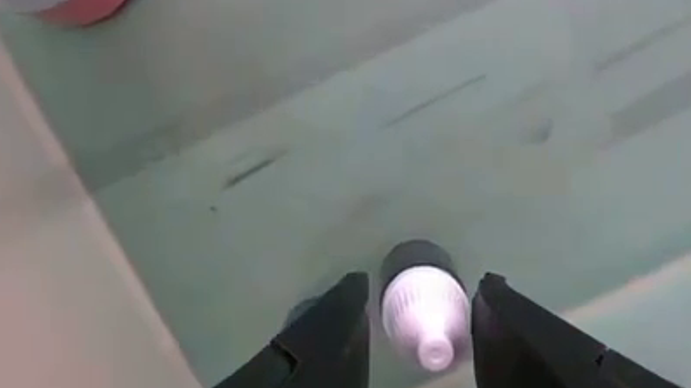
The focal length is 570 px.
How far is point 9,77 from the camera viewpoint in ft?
0.458

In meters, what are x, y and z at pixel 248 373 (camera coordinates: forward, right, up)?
(0.067, -0.011, -0.021)

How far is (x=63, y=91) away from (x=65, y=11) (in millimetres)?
25

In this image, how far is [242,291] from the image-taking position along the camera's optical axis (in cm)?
14.4

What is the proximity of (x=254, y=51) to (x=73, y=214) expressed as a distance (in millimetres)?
61

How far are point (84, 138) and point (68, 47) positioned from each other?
21mm

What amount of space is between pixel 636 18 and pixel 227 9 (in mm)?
97

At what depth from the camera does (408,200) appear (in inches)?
5.46

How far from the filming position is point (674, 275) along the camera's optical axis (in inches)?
5.40

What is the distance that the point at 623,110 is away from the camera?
0.133m

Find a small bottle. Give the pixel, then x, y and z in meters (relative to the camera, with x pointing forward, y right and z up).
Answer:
[420,298], at (0.103, 0.014, -0.019)

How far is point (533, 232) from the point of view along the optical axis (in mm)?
138

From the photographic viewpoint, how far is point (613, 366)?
68mm

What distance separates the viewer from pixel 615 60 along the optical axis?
13.1cm

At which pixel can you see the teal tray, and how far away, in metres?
(653, 46), 0.131 metres

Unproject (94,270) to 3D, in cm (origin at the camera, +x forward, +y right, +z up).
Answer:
(14.5, -6.3, -1.9)
